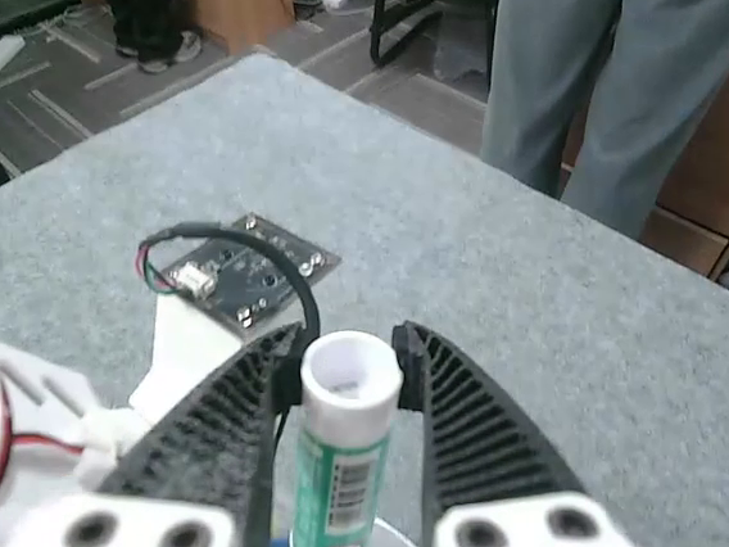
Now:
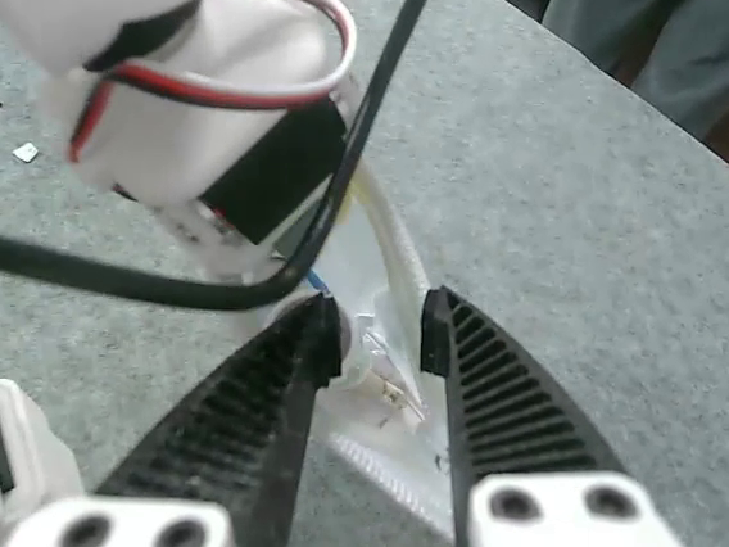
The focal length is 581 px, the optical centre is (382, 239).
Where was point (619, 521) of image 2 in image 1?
on the gripper
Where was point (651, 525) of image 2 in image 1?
on the gripper
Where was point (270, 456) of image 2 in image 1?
on the gripper
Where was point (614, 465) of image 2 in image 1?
on the gripper
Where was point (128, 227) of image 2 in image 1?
hidden
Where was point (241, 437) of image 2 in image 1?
on the gripper
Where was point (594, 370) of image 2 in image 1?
hidden
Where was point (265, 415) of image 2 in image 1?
on the gripper
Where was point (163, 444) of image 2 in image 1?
on the gripper
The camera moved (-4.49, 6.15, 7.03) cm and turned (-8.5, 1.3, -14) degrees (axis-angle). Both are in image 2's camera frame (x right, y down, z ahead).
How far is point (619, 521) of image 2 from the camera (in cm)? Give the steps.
Match in image 1: it moves with the camera, so can't triangulate
Depth: about 7.3 cm
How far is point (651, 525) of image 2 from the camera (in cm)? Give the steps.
Match in image 1: it moves with the camera, so can't triangulate
Depth: about 7.1 cm
